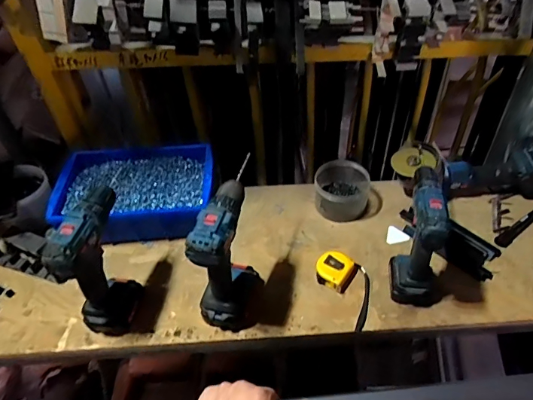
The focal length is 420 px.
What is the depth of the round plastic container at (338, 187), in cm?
90.1
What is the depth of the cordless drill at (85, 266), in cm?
65.8
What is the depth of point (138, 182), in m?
0.828
